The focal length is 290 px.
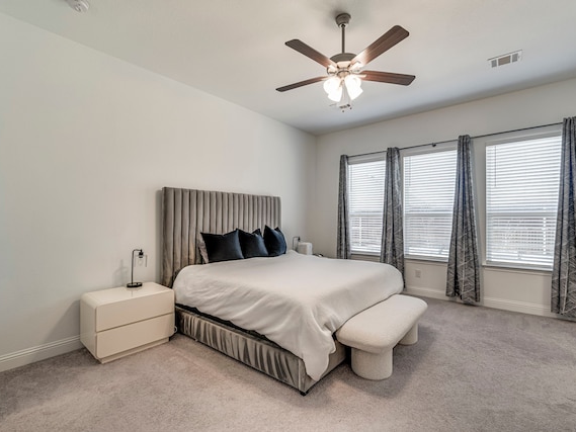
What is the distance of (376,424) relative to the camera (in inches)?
66.7

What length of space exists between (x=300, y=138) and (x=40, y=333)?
177 inches

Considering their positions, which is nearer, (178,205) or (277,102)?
(178,205)

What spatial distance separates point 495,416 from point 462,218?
2.79m

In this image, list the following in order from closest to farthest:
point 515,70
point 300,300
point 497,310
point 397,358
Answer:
point 300,300
point 397,358
point 515,70
point 497,310

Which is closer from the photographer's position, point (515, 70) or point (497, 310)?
point (515, 70)

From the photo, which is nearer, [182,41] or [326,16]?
[326,16]

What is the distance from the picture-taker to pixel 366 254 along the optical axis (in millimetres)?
5065

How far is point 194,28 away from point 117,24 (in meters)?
0.65

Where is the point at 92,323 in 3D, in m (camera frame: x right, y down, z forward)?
(-1.62, 0.89, 2.44)

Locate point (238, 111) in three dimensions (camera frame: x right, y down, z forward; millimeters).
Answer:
(-728, -1550, 4274)

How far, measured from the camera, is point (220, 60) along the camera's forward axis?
3034 mm

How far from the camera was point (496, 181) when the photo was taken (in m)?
3.81

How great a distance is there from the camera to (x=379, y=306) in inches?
103

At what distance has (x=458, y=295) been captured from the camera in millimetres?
4001

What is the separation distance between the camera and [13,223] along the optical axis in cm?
243

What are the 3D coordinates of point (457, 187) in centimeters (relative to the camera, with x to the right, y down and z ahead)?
(244, -41, 401)

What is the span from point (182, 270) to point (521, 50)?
4172 millimetres

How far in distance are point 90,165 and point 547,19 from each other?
14.0 feet

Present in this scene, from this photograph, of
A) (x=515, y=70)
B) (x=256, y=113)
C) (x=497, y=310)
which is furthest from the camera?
(x=256, y=113)

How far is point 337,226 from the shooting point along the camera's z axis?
210 inches

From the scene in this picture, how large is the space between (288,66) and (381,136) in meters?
2.45

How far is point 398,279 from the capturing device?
3.19 m
